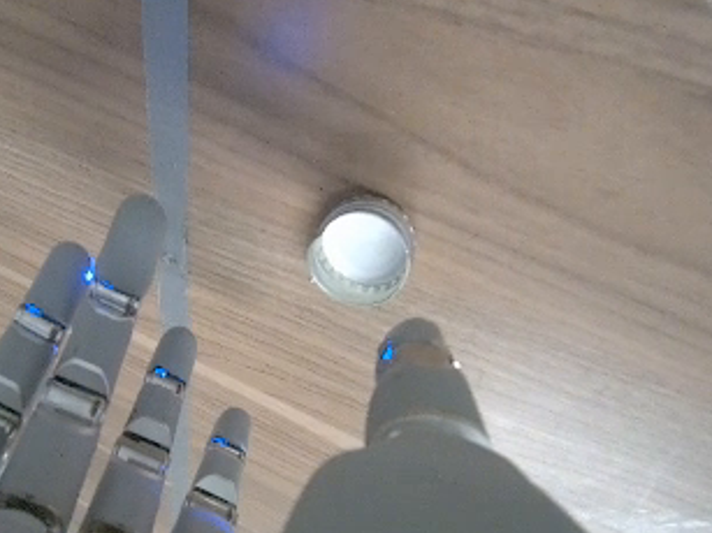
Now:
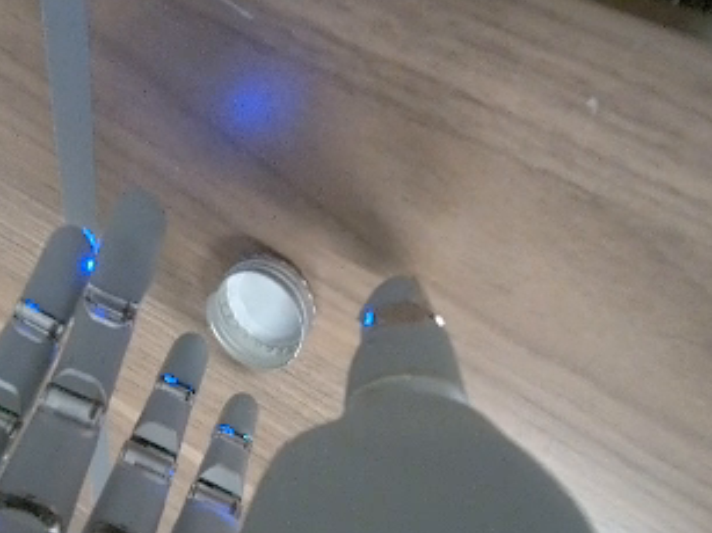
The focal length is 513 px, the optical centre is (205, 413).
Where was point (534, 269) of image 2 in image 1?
[645, 170]
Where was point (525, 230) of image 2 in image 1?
[637, 133]
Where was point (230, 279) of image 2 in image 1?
[329, 225]
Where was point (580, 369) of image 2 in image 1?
[691, 262]
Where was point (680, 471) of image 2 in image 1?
out of view
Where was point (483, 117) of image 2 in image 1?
[597, 29]
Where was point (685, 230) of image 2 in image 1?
out of view
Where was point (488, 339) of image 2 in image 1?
[595, 246]
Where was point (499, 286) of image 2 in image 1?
[608, 192]
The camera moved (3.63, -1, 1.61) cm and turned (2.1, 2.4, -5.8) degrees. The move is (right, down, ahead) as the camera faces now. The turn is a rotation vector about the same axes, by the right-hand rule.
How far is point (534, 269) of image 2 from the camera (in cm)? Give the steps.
In image 1: (645, 170)
Lens distortion: small, but non-square pixels can throw off triangulation
Depth ≈ 13.5 cm
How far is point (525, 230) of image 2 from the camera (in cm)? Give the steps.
In image 1: (637, 133)
Lens distortion: small, but non-square pixels can throw off triangulation
Depth ≈ 13.1 cm
